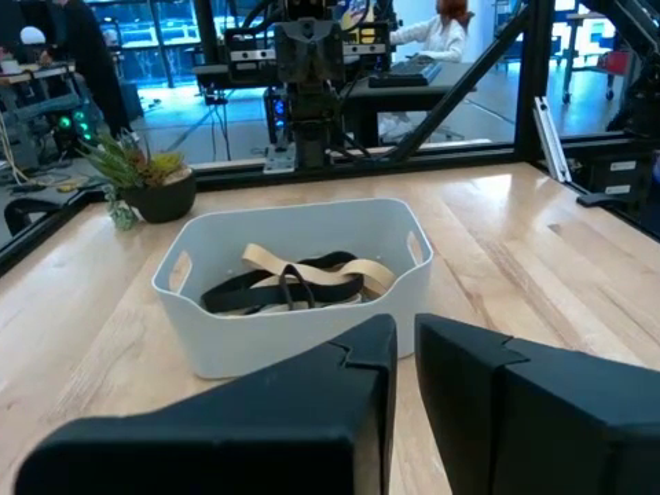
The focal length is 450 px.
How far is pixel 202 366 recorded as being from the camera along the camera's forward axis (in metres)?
0.329

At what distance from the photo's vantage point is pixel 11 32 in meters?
3.838

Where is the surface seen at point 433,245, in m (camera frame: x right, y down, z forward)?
(0.117, -0.002, 0.492)

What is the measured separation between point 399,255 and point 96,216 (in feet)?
1.622

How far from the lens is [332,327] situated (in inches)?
12.17

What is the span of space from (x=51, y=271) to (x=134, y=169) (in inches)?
6.08

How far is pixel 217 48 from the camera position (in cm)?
126.4

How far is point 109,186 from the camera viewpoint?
2.002 feet

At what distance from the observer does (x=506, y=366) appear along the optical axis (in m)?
0.060

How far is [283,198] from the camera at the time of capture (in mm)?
674

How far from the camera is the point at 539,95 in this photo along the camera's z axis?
0.686m

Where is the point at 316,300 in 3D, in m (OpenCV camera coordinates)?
(-0.010, 0.043, 0.363)

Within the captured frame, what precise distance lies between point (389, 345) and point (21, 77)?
15.606ft

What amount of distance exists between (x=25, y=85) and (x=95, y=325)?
15.102 feet

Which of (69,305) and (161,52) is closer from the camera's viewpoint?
(69,305)

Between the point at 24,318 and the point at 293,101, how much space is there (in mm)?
440

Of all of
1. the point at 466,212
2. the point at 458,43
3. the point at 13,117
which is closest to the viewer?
the point at 466,212

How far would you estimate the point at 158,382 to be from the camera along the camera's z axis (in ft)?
1.108

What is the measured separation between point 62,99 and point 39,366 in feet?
15.211

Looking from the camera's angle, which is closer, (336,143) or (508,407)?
(508,407)

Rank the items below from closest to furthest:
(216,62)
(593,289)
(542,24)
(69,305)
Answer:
1. (593,289)
2. (69,305)
3. (542,24)
4. (216,62)

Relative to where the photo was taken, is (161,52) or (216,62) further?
(161,52)

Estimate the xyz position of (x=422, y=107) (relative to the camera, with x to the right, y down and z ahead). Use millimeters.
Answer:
(247, -369, 1167)
